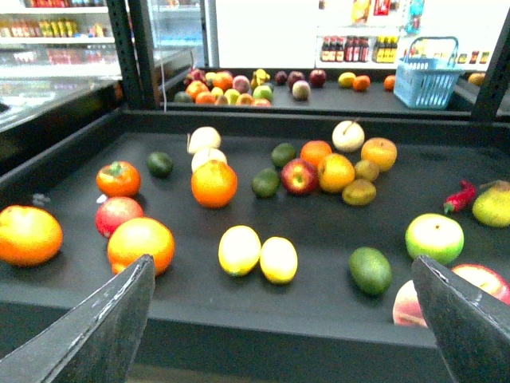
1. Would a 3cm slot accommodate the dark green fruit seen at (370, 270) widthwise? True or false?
false
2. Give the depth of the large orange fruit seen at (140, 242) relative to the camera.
around 45.9cm
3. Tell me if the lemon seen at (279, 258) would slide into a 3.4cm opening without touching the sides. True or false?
false
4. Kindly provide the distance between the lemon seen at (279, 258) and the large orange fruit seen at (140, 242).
around 20.5cm
